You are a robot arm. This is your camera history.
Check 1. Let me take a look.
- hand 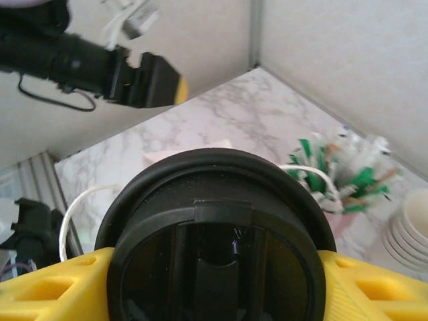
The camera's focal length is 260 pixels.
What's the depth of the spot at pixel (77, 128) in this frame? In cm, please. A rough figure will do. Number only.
74
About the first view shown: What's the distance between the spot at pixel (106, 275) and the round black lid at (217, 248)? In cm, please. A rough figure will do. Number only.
4
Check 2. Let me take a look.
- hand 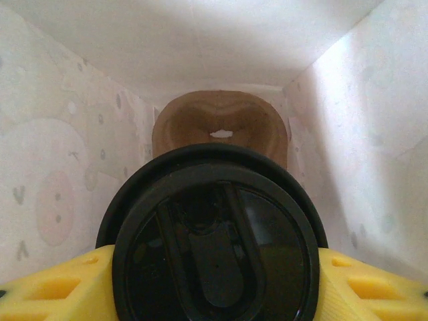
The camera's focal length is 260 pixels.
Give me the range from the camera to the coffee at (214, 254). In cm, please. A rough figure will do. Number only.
9
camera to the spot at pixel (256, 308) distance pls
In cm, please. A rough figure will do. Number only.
8
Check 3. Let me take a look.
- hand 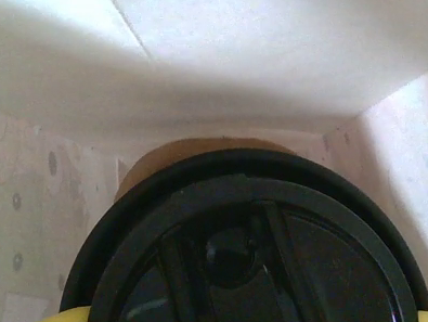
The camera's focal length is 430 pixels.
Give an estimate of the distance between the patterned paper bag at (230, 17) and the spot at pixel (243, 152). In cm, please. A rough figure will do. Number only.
3
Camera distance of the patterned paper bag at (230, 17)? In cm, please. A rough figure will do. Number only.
8
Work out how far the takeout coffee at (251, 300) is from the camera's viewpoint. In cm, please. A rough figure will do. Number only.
9
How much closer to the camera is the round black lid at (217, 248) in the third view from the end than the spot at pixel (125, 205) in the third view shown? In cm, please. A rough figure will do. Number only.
2
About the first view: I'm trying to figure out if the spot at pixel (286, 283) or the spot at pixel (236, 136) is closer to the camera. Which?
spot at pixel (286, 283)
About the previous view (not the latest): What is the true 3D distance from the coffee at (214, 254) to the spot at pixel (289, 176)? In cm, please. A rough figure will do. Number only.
4
